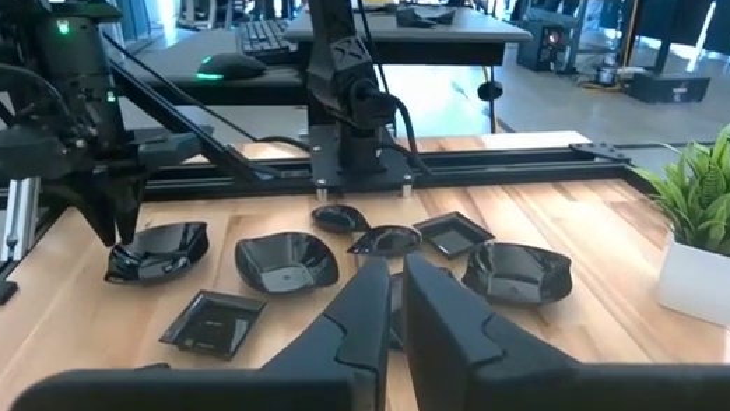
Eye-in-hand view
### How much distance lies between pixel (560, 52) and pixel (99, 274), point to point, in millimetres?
4983 mm

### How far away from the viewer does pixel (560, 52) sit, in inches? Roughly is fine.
180 in

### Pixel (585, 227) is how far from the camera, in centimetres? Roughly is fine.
52 cm

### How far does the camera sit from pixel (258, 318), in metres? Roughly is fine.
0.37 m

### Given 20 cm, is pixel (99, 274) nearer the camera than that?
no

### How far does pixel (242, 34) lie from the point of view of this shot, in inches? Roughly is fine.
44 in

